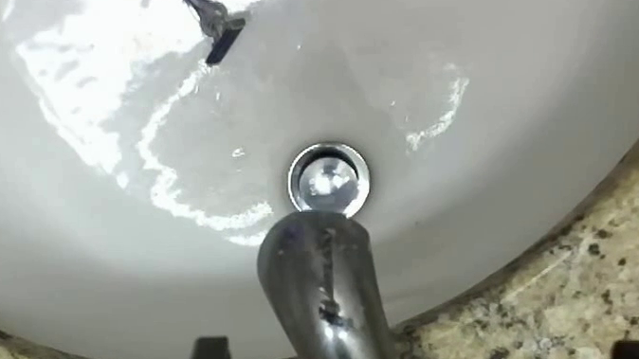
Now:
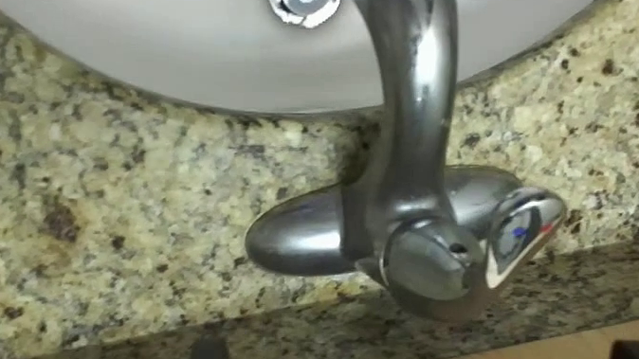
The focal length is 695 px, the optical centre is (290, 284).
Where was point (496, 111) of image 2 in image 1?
[519, 319]
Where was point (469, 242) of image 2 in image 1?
out of view
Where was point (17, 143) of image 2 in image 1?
out of view
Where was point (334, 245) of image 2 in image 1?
out of view
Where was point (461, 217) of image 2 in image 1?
out of view
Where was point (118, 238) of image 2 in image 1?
out of view
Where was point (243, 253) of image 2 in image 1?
out of view
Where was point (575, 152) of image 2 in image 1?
out of view
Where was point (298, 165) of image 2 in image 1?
out of view
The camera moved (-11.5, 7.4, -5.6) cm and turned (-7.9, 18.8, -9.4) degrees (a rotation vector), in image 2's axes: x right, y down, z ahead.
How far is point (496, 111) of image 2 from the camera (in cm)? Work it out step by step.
In image 1: (519, 319)
Lens distortion: small
Without the rotation = (519, 319) rotated by (7.9, -18.8, 9.4) degrees = (283, 240)
Shift in x = 283 - 496 = -213 px
Pixels from centre = 283 - 290 = -7 px
Depth = (focal length * move right - pixels from centre * move ahead) / shift = (695 * (-11.5) - (-7) * (-5.6)) / (-213) = (-7992.5 - 39.2) / (-213) = -8031.7 / (-213) = 37.7 cm
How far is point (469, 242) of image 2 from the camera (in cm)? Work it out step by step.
In image 1: out of view, so can't triangulate
Depth by eye ≈ 31.3 cm
